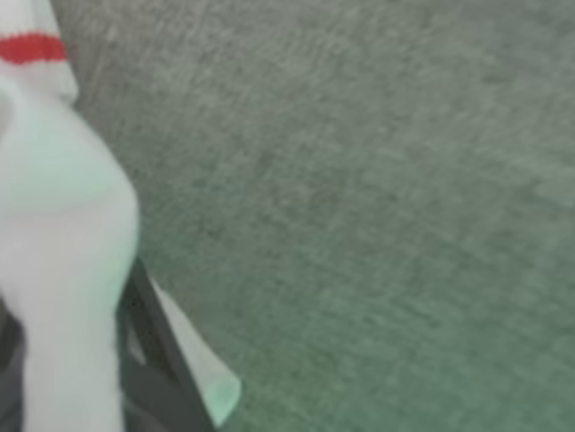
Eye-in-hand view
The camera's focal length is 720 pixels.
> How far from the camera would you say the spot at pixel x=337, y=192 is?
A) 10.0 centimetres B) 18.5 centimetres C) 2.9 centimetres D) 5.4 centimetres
A)
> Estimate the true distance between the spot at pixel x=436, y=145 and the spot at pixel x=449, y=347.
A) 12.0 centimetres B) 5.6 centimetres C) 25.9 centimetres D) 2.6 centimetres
D)
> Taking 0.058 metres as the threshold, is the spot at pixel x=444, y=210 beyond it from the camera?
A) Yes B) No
A)
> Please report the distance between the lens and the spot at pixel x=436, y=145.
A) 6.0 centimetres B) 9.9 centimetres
B)
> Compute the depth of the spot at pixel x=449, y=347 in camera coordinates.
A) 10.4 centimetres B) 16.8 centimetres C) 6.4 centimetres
A)
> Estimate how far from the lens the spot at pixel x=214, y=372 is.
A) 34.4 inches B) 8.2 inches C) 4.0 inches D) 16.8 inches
C)
